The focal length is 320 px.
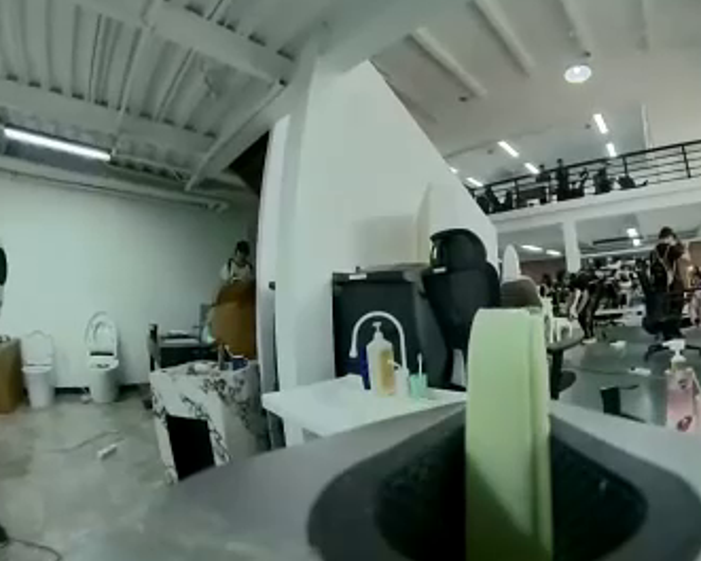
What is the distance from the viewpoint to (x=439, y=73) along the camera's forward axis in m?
5.895

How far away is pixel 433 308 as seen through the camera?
4.730 ft

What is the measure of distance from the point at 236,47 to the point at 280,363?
1.977m

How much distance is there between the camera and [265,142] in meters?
3.153

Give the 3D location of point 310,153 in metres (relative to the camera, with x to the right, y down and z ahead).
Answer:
(-0.255, -0.699, 1.802)

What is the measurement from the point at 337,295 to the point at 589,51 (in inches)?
268.45

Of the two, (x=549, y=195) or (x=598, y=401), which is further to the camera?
(x=549, y=195)

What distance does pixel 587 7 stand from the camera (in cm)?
316.5

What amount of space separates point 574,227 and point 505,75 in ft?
12.871

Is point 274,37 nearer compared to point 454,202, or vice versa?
point 274,37

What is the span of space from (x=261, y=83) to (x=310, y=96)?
93.5 centimetres

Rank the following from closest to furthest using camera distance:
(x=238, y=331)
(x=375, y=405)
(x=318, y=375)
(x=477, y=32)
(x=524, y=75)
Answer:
(x=375, y=405)
(x=318, y=375)
(x=238, y=331)
(x=477, y=32)
(x=524, y=75)

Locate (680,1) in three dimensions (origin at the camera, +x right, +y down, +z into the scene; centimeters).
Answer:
(480.3, -465.0, 203.2)

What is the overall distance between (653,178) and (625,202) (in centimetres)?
77.5

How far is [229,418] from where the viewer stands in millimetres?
1689

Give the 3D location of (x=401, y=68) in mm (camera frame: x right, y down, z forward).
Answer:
(762, -4445, 5943)

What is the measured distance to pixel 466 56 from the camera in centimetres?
545.1

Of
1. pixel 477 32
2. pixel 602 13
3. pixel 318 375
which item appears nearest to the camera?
pixel 318 375

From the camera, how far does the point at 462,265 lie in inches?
46.64

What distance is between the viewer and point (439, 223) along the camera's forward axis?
2.675m

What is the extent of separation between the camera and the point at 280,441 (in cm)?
199.3

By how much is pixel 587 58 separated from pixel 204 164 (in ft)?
23.037
